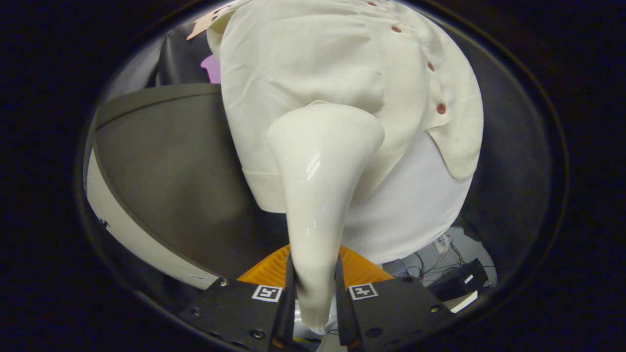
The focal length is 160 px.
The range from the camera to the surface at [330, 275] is 10.0 centimetres.
